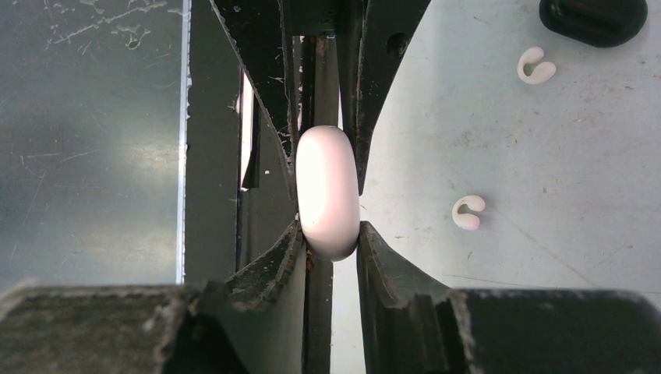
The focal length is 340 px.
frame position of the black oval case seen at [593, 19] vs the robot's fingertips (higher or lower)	higher
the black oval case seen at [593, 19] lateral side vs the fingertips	right
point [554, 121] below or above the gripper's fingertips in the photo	above
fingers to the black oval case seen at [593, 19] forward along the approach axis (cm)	15.5
